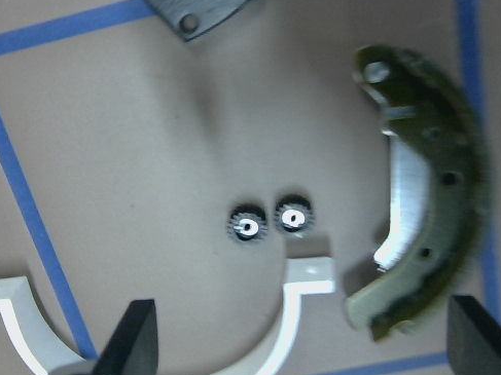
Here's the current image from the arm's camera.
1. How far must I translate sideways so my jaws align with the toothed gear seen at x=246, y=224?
left: 0.022 m
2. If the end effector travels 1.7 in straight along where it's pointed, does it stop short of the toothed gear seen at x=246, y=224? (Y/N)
Y
